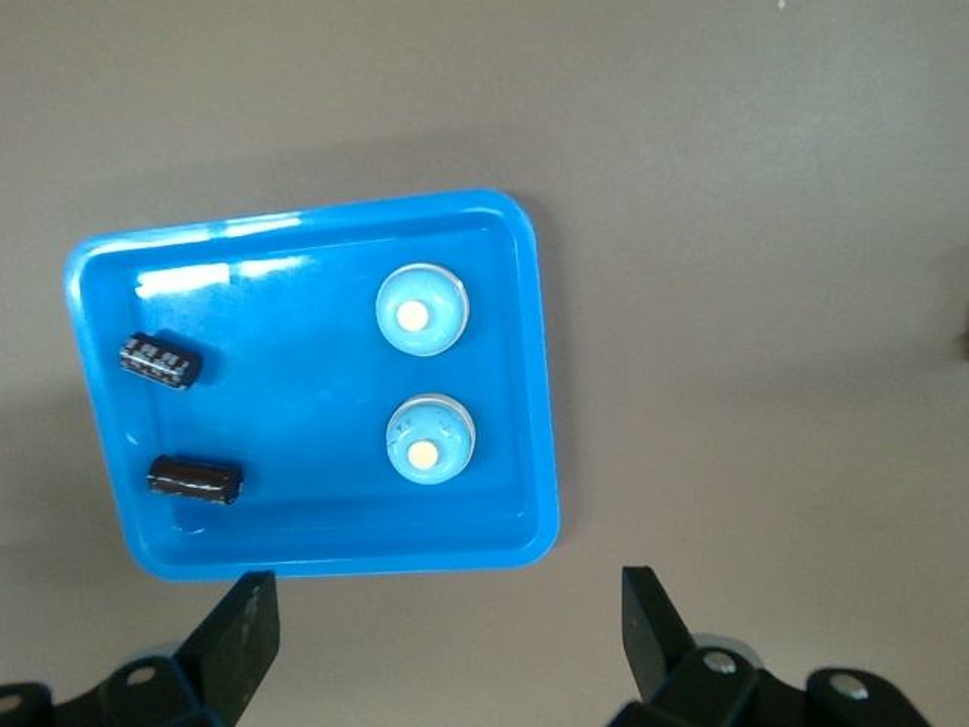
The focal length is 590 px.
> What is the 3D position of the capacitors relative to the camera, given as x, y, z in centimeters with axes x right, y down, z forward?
(-21.2, 8.4, 42.5)
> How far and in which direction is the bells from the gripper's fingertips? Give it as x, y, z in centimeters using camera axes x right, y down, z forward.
(-3.4, -9.4, 21.0)
